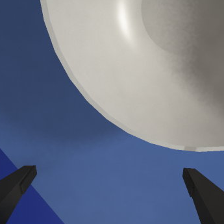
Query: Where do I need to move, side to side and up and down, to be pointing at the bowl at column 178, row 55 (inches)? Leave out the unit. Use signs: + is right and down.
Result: (2.0, -2.4)
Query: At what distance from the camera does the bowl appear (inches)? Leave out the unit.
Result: 6.2
